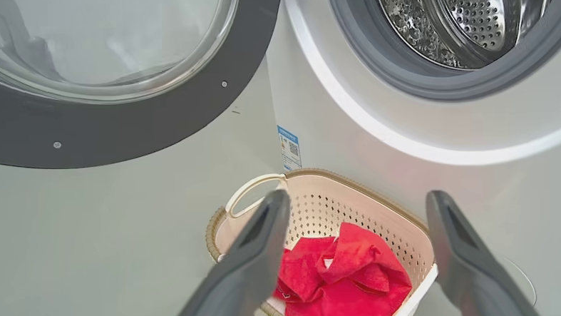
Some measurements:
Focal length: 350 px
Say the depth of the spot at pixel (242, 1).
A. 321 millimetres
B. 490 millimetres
B. 490 millimetres

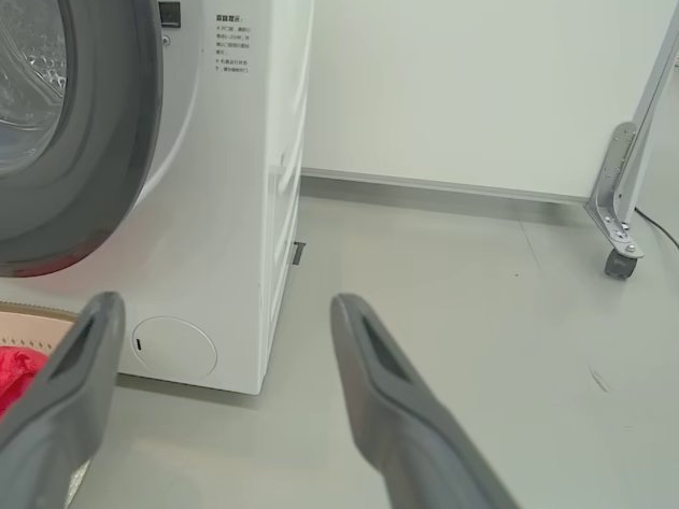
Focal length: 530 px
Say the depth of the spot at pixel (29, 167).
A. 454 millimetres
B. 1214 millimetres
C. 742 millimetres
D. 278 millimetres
A. 454 millimetres

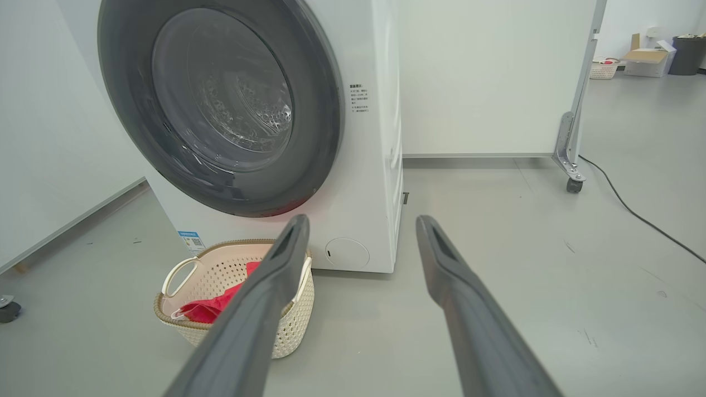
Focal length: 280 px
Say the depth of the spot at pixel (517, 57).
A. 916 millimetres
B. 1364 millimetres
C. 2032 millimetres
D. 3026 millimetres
A. 916 millimetres

